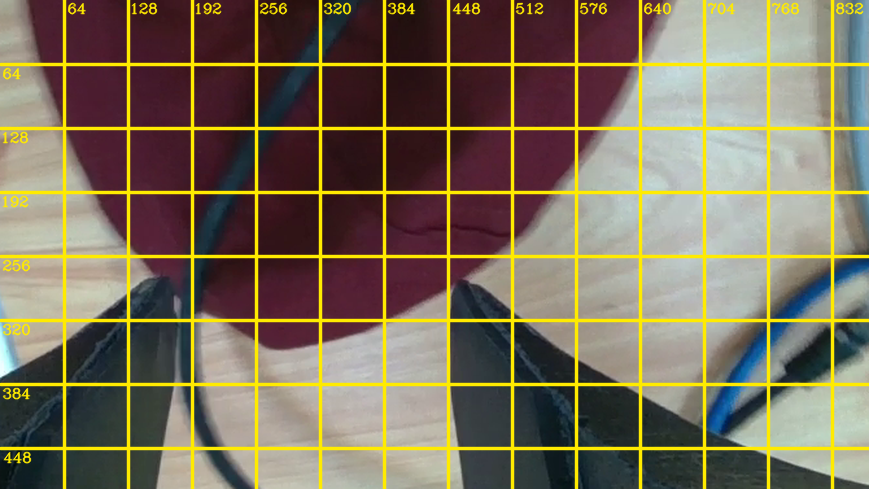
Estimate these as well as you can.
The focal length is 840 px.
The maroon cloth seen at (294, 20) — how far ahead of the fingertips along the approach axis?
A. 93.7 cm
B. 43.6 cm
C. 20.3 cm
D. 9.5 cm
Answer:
D
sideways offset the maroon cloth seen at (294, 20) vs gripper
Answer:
left 0.6 cm
